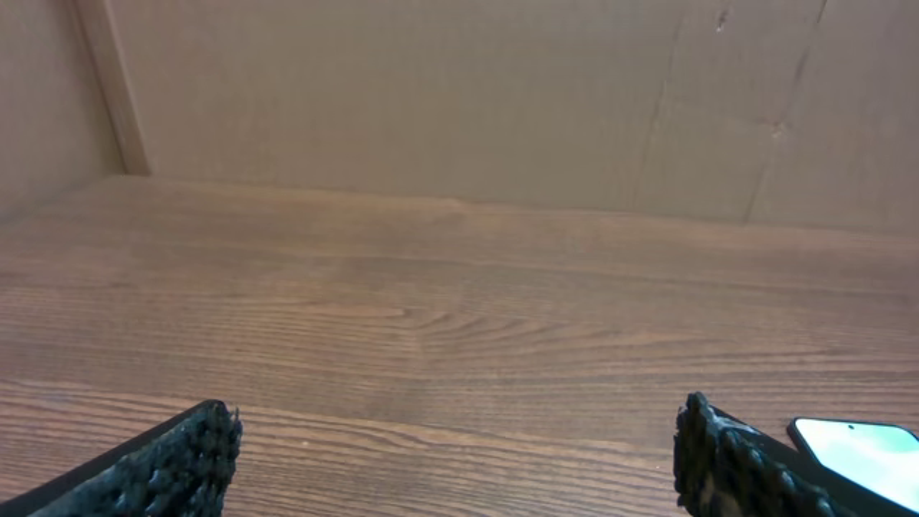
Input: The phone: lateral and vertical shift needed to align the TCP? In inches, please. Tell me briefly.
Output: Just 10.2 in right and 6.5 in down.
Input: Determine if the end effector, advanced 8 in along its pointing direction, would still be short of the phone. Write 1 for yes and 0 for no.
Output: 0
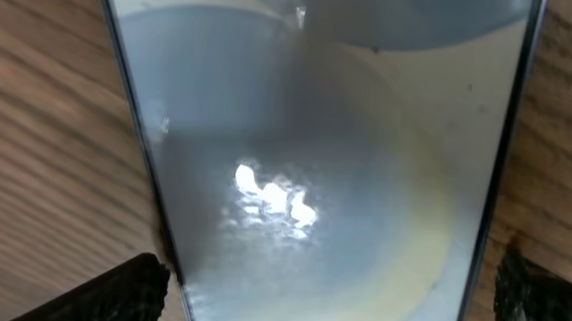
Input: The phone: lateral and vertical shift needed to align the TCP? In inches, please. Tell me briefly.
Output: Just 0.0 in left and 2.2 in up.
